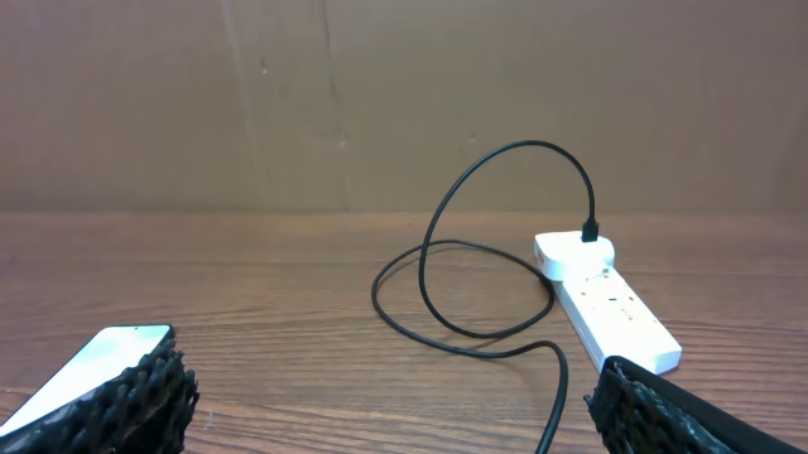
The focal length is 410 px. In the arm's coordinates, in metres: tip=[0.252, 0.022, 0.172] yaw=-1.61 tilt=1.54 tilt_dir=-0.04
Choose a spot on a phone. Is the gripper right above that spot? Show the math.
Phone: pixel (114, 352)
Where the gripper would land: below the picture
Offset right in the picture ≈ -0.272 m
Offset up in the picture ≈ 0.209 m
Picture right, in the arm's axes = (cos(yaw), sin(yaw)) = (cos(-1.61), sin(-1.61)) = (-0.039, -0.999)
Picture up, in the arm's axes = (-sin(yaw), cos(yaw)) = (0.999, -0.039)
Move = offset right × picture right + offset up × picture up = -0.272 × (-0.039, -0.999) + 0.209 × (0.999, -0.039) = (0.219, 0.264) m
New position = tip + move = (0.252, 0.022) + (0.219, 0.264) = (0.471, 0.286) m
Length of the move = √(0.219² + 0.264²) = 0.343 m
Lined up (within 0.02 m)? 0.343 ≥ 0.02, so no
